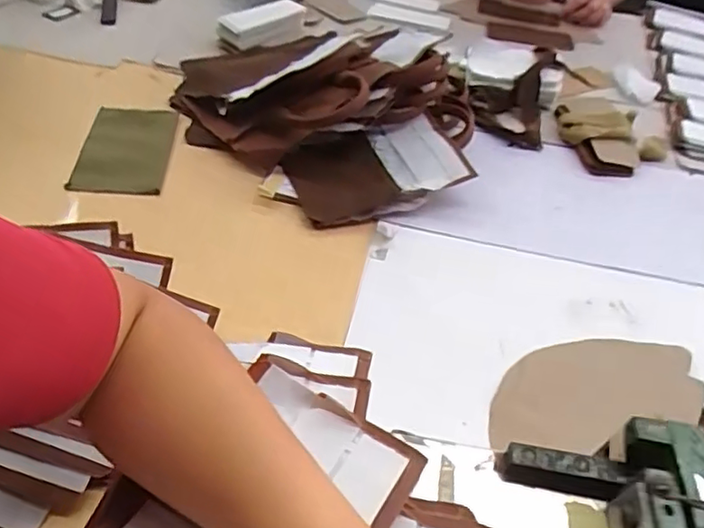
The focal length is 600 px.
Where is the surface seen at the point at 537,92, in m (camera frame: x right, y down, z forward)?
(0.298, -0.276, 0.962)

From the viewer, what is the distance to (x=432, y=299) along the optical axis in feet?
2.211

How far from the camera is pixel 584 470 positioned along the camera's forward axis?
1.164 feet

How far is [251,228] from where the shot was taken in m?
0.712

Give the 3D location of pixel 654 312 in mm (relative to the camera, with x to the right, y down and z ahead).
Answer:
(341, 54, 676)

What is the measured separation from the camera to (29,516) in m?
0.432

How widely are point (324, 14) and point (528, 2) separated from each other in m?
0.452

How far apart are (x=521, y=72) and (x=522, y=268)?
40.2cm

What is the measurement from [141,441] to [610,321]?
1.746 feet

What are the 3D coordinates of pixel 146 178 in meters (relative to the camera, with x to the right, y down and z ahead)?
(-0.256, -0.106, 0.745)

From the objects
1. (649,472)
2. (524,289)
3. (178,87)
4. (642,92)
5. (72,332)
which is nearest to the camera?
(72,332)

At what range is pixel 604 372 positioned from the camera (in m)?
0.588

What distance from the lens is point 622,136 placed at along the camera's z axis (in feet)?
2.850

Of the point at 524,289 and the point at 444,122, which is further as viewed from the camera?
the point at 444,122

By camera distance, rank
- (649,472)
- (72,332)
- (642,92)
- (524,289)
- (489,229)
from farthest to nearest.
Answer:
(642,92) → (489,229) → (524,289) → (649,472) → (72,332)

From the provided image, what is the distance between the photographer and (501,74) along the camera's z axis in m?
0.961

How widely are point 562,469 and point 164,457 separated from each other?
0.227 m

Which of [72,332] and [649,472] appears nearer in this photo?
[72,332]

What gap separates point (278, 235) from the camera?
2.320ft

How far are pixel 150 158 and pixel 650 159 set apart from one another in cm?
71.2

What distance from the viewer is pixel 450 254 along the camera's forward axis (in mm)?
709

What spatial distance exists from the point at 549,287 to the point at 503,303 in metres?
0.058
